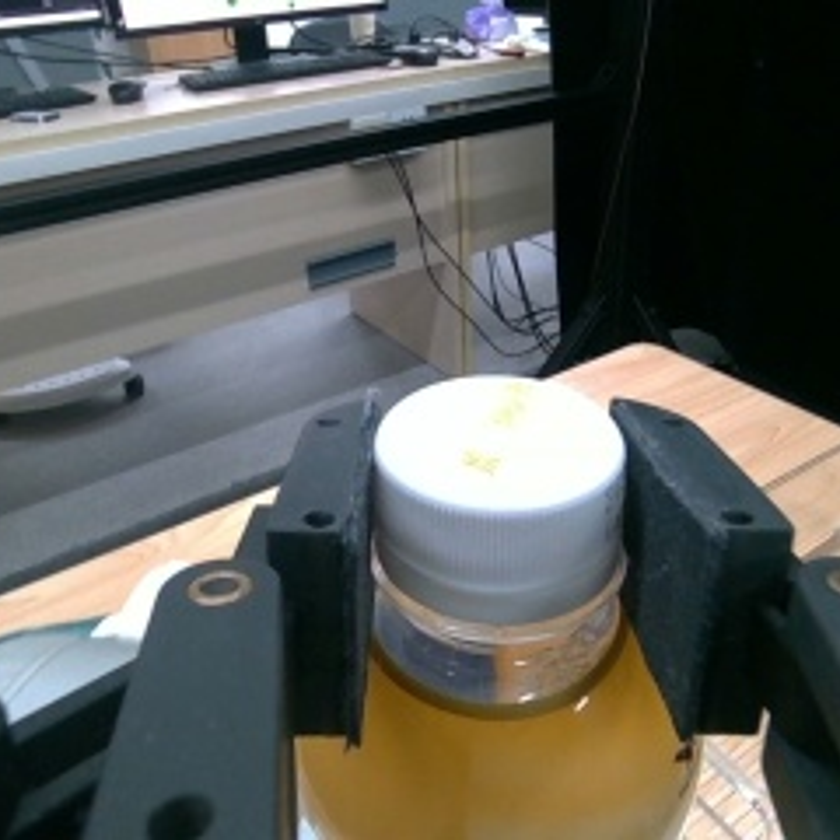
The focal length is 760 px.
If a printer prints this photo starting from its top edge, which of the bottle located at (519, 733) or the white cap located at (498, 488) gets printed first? the white cap
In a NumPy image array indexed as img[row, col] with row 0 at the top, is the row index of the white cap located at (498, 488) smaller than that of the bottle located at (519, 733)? yes
